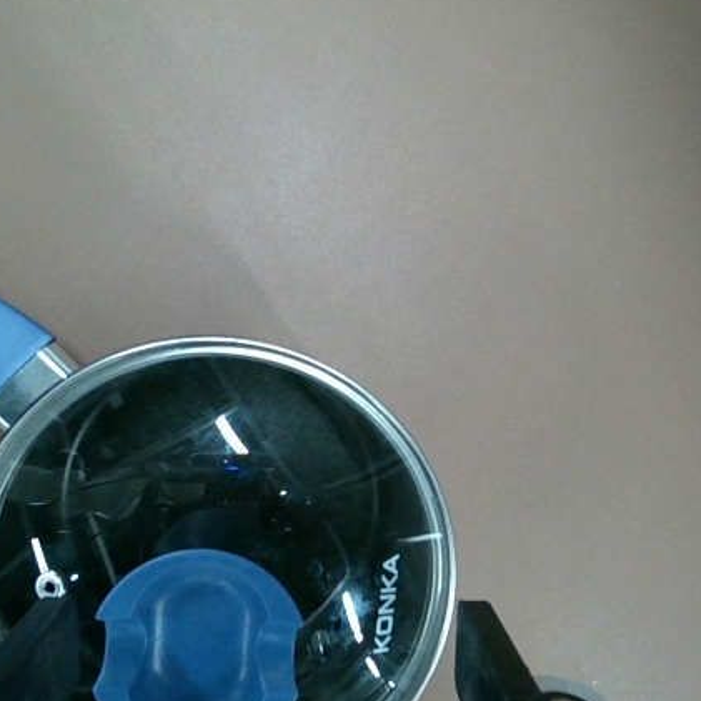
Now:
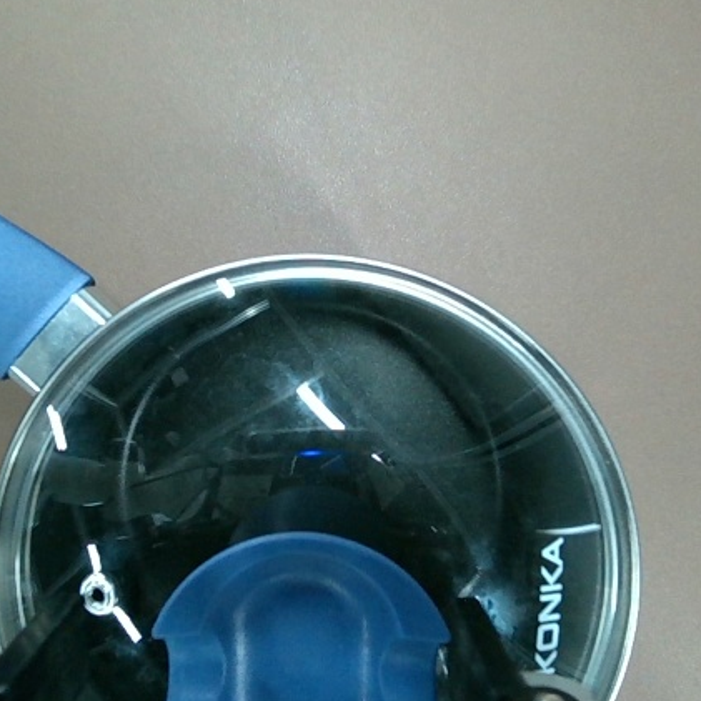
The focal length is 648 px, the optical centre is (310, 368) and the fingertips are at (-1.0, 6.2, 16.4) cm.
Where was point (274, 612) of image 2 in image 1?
[184, 603]
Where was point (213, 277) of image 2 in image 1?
[153, 346]
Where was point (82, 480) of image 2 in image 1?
[29, 483]
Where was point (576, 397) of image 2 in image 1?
[416, 453]
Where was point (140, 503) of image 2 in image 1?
[82, 504]
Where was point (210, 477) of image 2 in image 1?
[144, 485]
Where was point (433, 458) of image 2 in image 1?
[319, 481]
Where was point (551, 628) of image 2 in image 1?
[387, 619]
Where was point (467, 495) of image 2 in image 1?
[338, 514]
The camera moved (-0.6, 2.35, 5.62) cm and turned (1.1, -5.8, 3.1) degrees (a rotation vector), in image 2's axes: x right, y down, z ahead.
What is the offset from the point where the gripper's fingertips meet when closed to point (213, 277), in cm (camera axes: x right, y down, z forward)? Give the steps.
In image 1: (153, 346)
Lens distortion: small
With the camera's turn undone = (153, 346) rotated by (-1.1, 5.8, -3.1) degrees = (220, 365)
Parallax in y = 365 - 277 = 88 px
Pixels from centre = 365 - 368 = -3 px
Depth = (focal length * move down - pixels from centre * move ahead) / parallax = (648 * 2.35 - (-3) * 5.62) / 88 = (1522.8 - (-16.86)) / 88 = 1539.66 / 88 = 17.5 cm
Right of the camera = (x - centre x) * depth / focal length = (213 - 310) * 17.5 / 648 = -2.6 cm
Down from the camera = (y - centre y) * depth / focal length = (277 - 368) * 17.5 / 648 = -2.5 cm
From the fingertips = (right, down, depth) - fingertips = (-2.6, -2.5, 17.5) - (-1.0, 6.2, 16.4) = (-1.6, -8.7, 1.1) cm
Would closing now pinch that exact spot? no
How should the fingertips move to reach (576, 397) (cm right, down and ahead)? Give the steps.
In image 1: (416, 453)
Lens distortion: small
With the camera's turn undone = (416, 453) rotated by (-1.1, 5.8, -3.1) degrees = (490, 460)
Parallax in x = 490 - 576 = -86 px
Pixels from centre = 490 - 310 = 180 px
Depth = (focal length * move right - pixels from centre * move ahead) / parallax = (648 * (-0.6) - 180 * 5.62) / (-86) = (-388.8 - 1011.6) / (-86) = -1400.4 / (-86) = 16.3 cm
Right of the camera = (x - centre x) * depth / focal length = (576 - 310) * 16.3 / 648 = 6.7 cm
Down from the camera = (y - centre y) * depth / focal length = (397 - 368) * 16.3 / 648 = 0.7 cm
From the fingertips = (right, down, depth) - fingertips = (6.7, 0.7, 16.3) - (-1.0, 6.2, 16.4) = (7.7, -5.5, -0.1) cm
Would closing now pinch that exact spot? no
